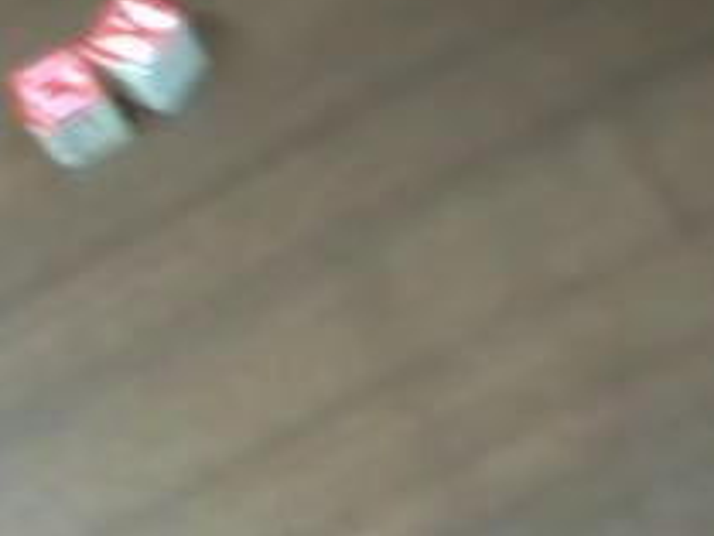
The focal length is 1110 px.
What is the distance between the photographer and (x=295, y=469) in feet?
1.23

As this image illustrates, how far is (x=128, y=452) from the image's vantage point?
0.39 m

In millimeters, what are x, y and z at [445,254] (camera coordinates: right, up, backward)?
(30, 4, -396)

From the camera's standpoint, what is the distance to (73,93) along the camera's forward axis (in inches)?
16.45

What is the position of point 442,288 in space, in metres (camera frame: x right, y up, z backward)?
(0.029, -0.008, -0.390)

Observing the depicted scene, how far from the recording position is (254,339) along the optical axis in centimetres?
39.6

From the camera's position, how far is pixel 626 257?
1.258 ft

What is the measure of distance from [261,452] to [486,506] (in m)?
0.08

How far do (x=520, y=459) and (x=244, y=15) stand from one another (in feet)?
0.70

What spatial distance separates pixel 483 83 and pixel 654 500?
0.538ft

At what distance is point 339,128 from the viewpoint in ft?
1.39

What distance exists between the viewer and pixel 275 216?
0.41 m

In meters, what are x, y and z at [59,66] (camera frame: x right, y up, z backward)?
(-0.115, 0.078, -0.423)

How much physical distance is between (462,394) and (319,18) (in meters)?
0.17

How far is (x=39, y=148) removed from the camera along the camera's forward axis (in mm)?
448

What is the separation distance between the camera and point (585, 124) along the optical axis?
1.334ft

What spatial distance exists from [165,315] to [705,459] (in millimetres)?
191
